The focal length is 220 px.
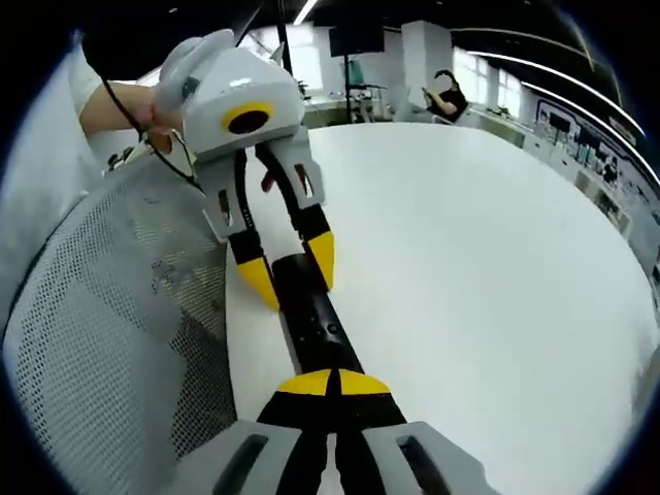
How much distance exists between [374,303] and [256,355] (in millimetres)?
107

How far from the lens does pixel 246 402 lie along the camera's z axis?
0.13m

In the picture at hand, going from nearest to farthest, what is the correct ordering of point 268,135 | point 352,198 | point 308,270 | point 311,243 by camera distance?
point 268,135 → point 311,243 → point 308,270 → point 352,198

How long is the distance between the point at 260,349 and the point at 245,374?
2.5 centimetres

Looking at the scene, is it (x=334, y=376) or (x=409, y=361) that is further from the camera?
(x=409, y=361)

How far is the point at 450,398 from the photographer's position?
0.12 m

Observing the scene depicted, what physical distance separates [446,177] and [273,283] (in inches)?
13.63

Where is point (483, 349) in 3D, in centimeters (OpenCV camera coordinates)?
(12.6, 7.2, 13.7)

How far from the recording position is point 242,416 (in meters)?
0.12

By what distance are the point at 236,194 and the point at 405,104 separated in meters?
2.05

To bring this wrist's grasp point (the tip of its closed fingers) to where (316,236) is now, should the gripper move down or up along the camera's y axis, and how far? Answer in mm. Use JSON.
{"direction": "up", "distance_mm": 76}

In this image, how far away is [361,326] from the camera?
167 mm

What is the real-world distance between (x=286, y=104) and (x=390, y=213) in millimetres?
198

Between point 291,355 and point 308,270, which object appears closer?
point 291,355

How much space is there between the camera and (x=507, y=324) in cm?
14.7

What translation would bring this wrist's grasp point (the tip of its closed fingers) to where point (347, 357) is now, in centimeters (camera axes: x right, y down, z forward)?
(0.0, 1.1, 1.4)

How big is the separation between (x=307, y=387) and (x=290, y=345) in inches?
3.07

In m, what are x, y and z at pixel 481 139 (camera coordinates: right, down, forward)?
(0.586, -0.480, 0.598)

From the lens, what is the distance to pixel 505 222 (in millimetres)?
244

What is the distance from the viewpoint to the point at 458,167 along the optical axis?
37.3cm

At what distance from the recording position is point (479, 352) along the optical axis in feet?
0.45

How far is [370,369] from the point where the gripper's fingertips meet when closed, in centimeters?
3.2

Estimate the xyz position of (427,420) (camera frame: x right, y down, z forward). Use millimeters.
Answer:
(66, 109, 110)

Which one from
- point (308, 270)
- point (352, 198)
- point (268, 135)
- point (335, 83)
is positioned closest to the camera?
point (268, 135)

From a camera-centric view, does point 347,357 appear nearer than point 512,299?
Yes

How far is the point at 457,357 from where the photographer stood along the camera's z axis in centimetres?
13.8

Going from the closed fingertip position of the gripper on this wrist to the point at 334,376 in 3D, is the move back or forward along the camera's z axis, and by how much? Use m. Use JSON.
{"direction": "back", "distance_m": 0.020}
